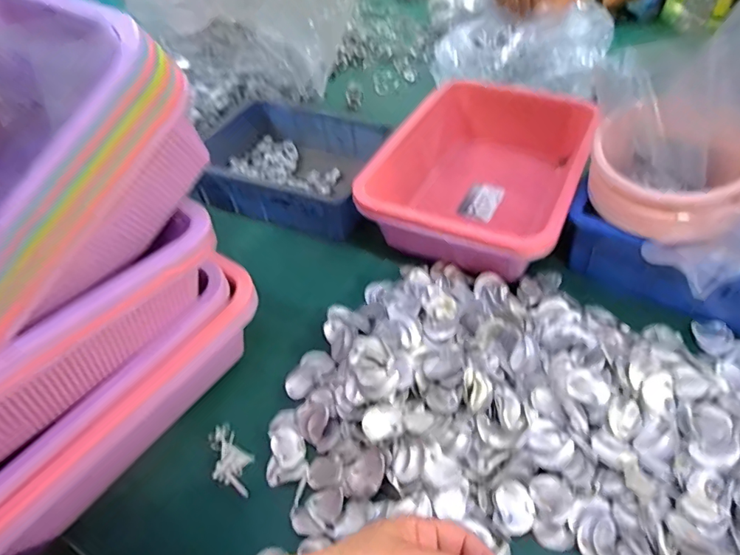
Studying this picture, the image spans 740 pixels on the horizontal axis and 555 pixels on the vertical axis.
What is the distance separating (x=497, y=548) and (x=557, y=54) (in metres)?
0.73

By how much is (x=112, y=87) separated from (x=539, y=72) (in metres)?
0.68

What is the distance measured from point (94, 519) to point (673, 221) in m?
0.55

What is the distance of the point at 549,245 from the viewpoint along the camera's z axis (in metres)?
0.47

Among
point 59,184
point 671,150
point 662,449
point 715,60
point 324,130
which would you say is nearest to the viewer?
point 59,184

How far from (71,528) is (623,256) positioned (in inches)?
21.50

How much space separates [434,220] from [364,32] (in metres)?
0.67

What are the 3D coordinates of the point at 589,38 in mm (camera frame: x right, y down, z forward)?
(346, -376, 745)

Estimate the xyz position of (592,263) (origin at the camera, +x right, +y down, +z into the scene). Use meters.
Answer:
(0.245, -0.016, 0.520)

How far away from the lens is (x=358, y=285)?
0.56 m

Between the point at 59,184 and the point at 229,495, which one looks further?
the point at 229,495

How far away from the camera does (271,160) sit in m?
0.72

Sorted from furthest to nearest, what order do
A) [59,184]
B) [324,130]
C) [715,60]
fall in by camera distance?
[324,130] → [715,60] → [59,184]

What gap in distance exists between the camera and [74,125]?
0.933 ft

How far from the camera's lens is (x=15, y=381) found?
294 mm

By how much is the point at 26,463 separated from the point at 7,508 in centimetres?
2.7

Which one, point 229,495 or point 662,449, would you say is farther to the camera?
point 229,495

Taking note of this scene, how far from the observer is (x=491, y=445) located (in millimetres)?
375

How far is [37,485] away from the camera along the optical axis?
1.120ft

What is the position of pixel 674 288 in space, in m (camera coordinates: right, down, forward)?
(0.303, 0.011, 0.464)

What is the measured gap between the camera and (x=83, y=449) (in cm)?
35.8

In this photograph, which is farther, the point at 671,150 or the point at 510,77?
the point at 510,77

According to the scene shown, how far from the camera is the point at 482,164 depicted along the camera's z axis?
2.242 feet
